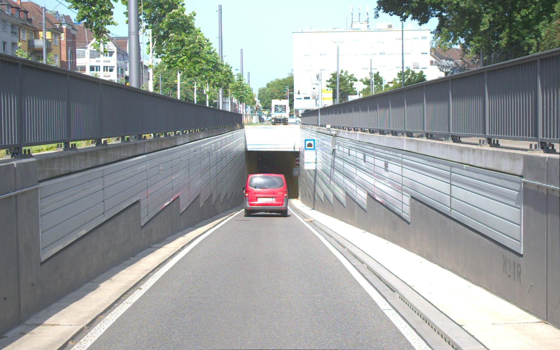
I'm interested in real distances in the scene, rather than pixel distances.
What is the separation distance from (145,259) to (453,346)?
8608 millimetres

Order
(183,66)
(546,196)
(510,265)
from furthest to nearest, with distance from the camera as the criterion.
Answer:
1. (183,66)
2. (510,265)
3. (546,196)

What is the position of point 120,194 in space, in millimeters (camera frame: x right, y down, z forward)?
(-2351, 340, 14854)

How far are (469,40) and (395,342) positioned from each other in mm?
33197

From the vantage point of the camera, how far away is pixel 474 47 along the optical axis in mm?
41522

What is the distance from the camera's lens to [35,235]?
31.2 ft

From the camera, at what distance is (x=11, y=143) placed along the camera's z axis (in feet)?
31.7

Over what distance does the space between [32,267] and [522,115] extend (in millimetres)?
5652

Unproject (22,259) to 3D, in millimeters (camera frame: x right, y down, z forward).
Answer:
(-2308, 789, 9029)

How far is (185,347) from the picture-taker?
8418 millimetres

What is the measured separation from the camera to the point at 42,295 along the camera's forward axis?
9.76 meters

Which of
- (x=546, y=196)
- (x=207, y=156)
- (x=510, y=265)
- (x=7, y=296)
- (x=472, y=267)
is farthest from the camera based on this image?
(x=207, y=156)

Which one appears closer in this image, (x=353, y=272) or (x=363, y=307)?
(x=363, y=307)

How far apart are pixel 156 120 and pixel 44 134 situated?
10.3 m

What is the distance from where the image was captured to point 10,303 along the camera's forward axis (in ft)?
28.3

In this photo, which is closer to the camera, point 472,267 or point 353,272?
point 472,267

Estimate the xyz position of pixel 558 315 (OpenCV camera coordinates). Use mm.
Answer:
(2558, 1306, 9106)

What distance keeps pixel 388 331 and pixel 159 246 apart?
10401 mm

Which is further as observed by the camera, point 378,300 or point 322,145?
point 322,145

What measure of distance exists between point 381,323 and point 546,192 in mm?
2045

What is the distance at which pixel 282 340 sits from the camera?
29.1 ft

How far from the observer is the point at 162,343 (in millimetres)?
8554

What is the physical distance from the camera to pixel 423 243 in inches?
679
